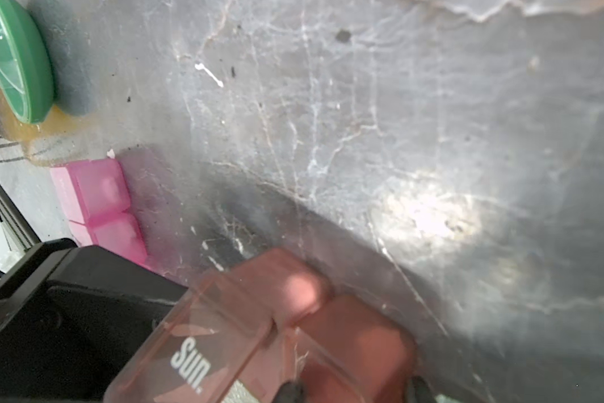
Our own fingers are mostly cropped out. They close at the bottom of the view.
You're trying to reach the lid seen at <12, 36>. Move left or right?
left
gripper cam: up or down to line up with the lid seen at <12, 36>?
up
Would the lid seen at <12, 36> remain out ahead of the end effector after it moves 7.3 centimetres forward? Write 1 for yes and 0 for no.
1
